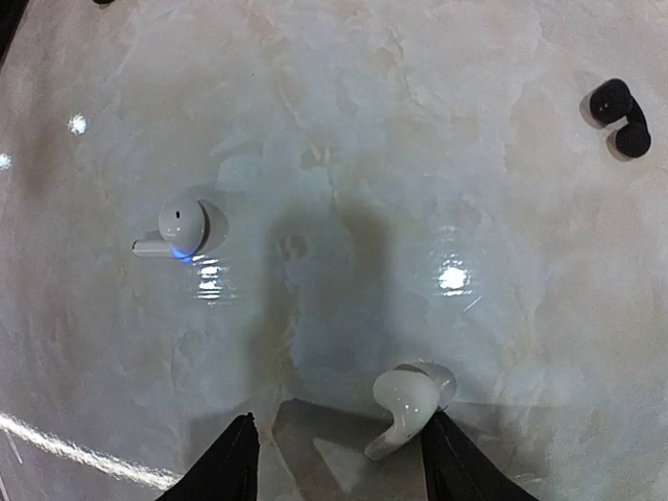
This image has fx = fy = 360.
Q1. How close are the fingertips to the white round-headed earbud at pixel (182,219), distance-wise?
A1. Roughly 7.8 centimetres.

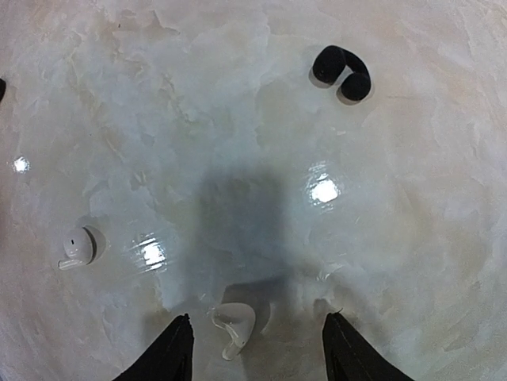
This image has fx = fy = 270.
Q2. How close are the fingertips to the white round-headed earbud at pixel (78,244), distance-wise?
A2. Roughly 9.2 centimetres.

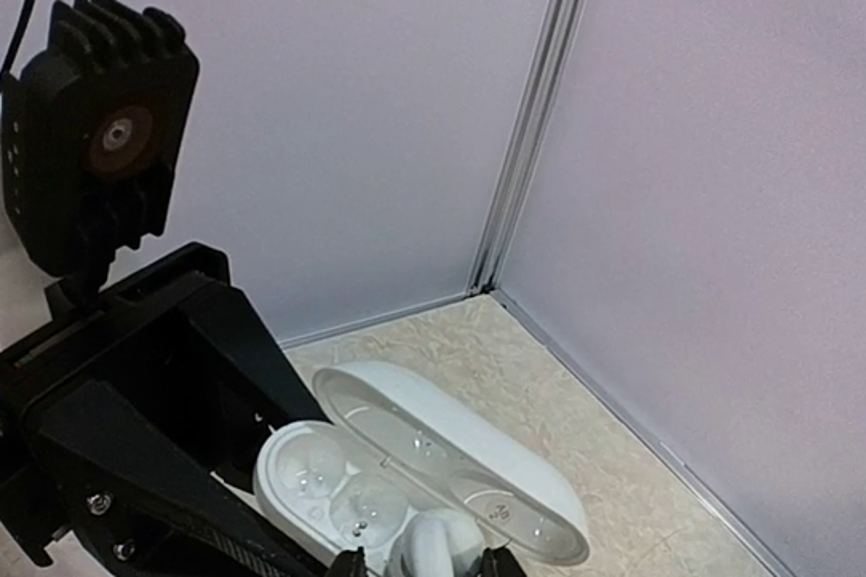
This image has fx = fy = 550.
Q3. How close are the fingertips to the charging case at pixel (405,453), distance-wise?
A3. Roughly 2.5 centimetres.

